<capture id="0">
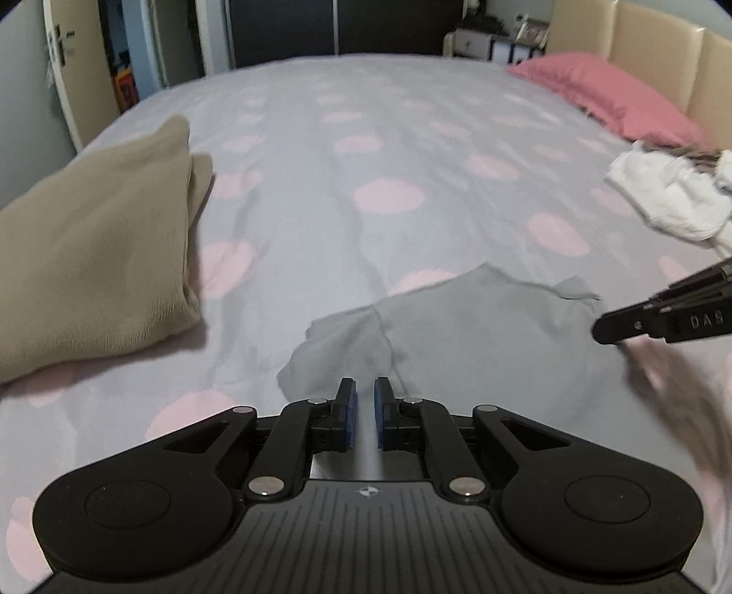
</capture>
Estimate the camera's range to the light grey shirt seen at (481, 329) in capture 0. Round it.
roughly 20 cm
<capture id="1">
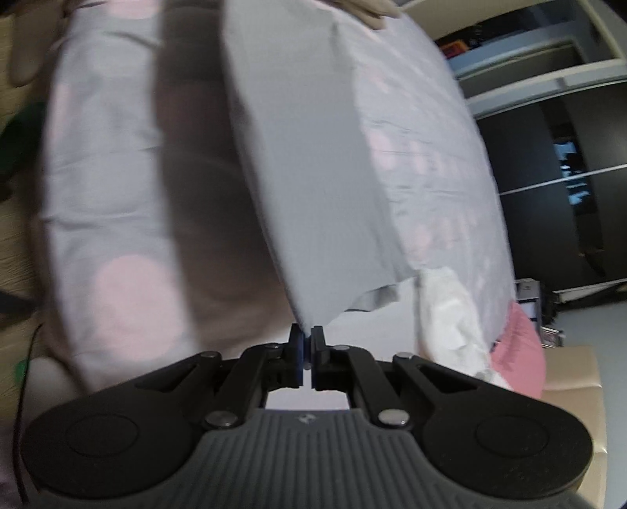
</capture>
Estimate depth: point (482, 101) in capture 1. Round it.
roughly 195 cm
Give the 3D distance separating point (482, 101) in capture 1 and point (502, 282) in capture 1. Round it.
roughly 186 cm
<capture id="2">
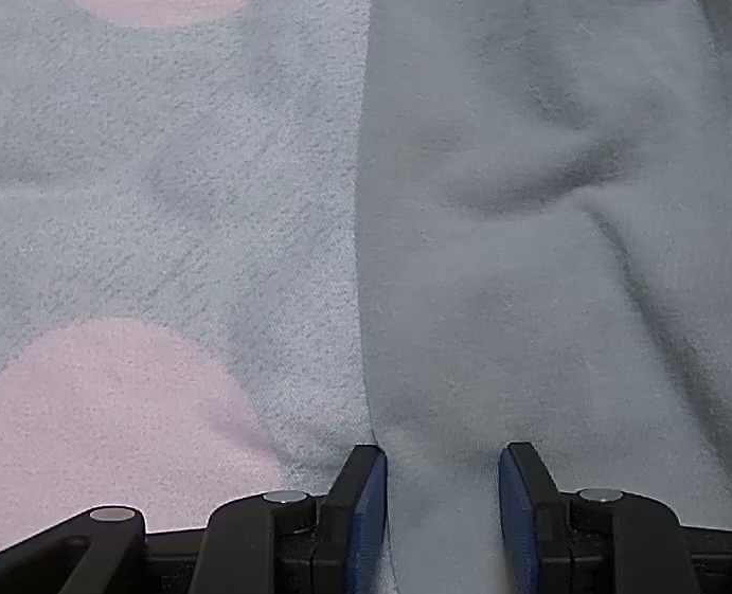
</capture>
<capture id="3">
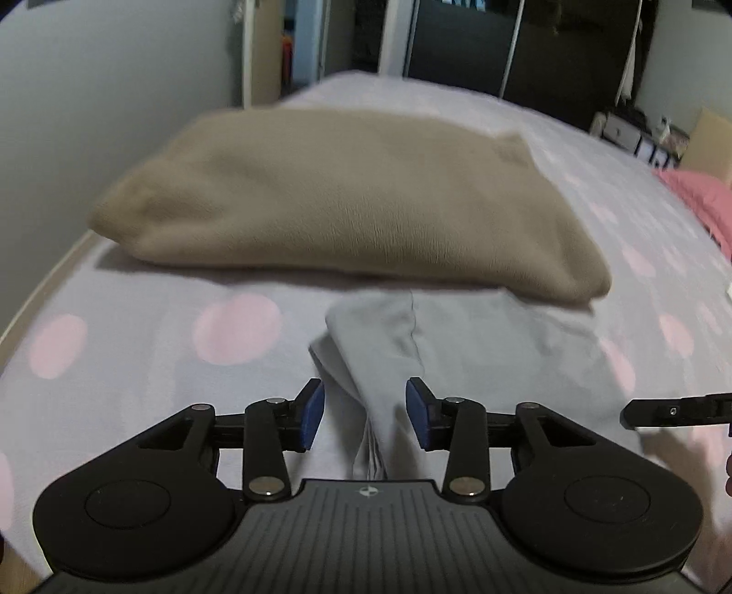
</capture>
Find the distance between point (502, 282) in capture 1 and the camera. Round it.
roughly 108 cm
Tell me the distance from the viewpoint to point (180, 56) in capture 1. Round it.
roughly 21 cm
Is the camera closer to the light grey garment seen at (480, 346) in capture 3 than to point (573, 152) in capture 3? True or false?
true
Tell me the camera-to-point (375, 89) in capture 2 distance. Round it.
roughly 18 cm
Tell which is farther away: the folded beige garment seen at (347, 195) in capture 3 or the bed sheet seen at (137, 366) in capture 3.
the folded beige garment
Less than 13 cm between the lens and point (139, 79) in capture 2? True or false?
false
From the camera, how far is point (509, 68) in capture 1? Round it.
roughly 246 cm
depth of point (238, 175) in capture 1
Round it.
roughly 25 cm
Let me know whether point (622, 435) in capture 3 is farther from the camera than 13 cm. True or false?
true
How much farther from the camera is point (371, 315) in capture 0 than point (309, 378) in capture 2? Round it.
4 cm
